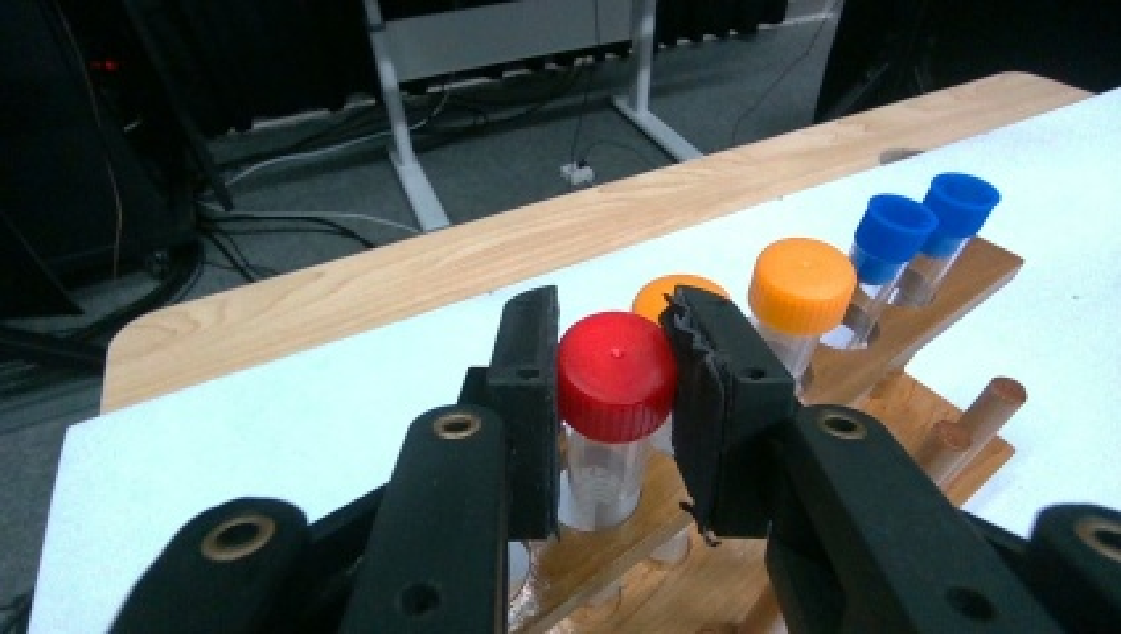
Q1. The orange cap at (805, 278) — how wide is it in reality?
a. 2.0 cm
b. 3.1 cm
A1. a

Q2. Between the wooden rack at (707, 595) and the blue-capped test tube at (963, 196), which is nearer the lens?
a. the wooden rack
b. the blue-capped test tube
A2. b

